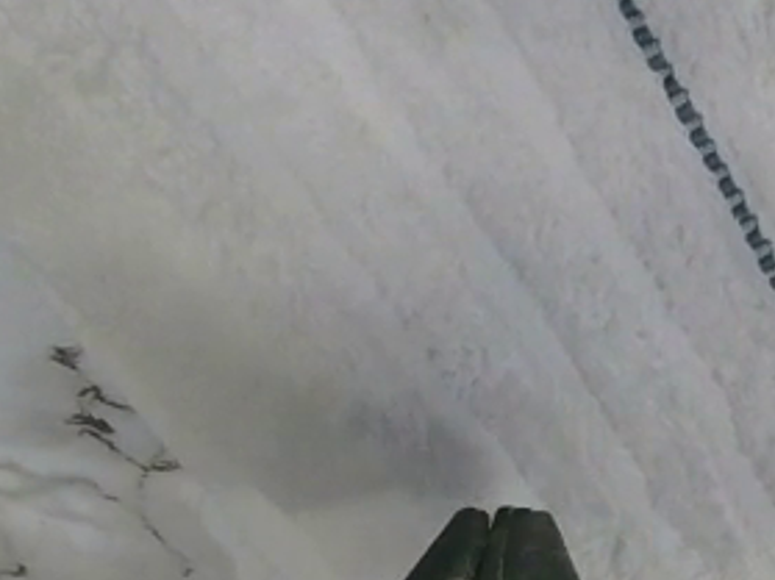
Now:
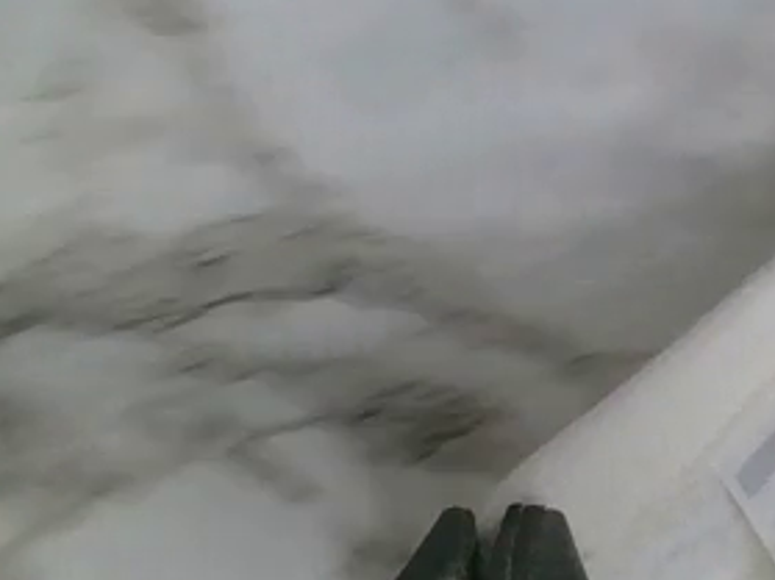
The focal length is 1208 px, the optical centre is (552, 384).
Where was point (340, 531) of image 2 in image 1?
out of view
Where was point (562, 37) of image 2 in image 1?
out of view
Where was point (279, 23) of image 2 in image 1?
out of view
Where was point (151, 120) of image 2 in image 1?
out of view
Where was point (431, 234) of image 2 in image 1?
out of view
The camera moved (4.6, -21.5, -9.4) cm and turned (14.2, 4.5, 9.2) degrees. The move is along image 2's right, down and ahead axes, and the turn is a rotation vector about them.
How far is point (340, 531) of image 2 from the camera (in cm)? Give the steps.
Match in image 1: out of view, so can't triangulate
Estimated depth ≈ 20.4 cm
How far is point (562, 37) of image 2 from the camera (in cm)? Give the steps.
Match in image 1: out of view, so can't triangulate
Estimated depth ≈ 19.5 cm
